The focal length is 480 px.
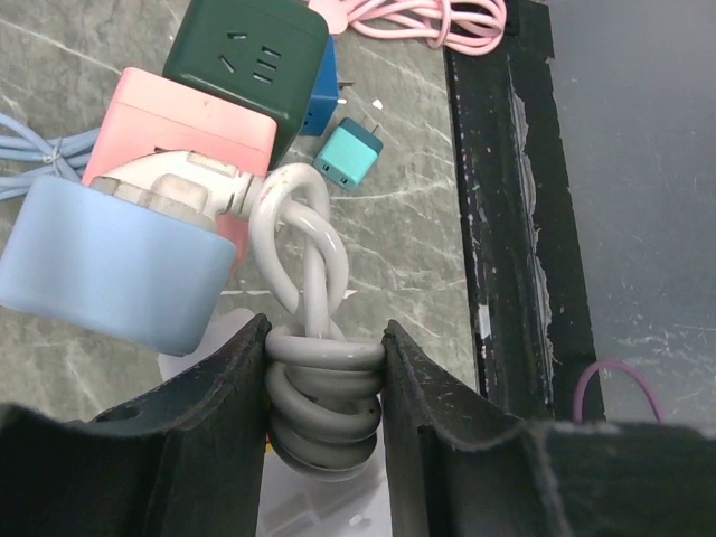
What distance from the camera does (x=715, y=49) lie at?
1.996ft

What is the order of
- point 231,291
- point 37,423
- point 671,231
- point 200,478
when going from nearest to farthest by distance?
point 37,423 < point 200,478 < point 231,291 < point 671,231

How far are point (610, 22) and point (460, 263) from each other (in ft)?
1.20

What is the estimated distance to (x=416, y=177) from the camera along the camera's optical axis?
43.8 cm

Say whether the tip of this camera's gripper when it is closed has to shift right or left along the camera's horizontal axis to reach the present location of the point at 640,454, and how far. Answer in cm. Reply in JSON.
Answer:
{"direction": "right", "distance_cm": 2.8}

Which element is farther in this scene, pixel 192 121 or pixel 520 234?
pixel 520 234

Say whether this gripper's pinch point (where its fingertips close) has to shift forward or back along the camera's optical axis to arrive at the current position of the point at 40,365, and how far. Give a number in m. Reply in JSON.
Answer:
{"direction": "forward", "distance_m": 0.168}

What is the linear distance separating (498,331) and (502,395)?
55mm

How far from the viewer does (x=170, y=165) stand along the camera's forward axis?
120 millimetres

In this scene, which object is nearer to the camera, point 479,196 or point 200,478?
point 200,478

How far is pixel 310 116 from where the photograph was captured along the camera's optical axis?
378 mm

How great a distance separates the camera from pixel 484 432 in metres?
0.07

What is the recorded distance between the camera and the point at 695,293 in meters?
0.51

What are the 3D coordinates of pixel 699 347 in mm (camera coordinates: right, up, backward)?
(351, -81, -496)

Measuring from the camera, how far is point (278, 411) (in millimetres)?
124

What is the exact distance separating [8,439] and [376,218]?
387mm

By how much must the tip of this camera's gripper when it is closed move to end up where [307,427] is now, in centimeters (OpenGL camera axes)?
(-0.5, -2.2, 2.7)

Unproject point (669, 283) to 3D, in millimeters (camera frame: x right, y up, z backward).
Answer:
(323, -16, -501)

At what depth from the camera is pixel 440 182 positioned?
1.456ft

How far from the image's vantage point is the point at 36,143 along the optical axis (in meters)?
0.33

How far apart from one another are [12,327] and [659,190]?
1.997ft

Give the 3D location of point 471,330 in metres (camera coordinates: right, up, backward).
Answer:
(0.099, -0.054, -0.422)

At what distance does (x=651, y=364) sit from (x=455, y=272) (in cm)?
22.3

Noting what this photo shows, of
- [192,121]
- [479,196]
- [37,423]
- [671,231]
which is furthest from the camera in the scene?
[671,231]

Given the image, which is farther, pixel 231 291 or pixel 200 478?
pixel 231 291

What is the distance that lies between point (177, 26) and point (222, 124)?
28.4 centimetres

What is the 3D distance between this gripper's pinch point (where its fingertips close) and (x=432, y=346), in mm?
272
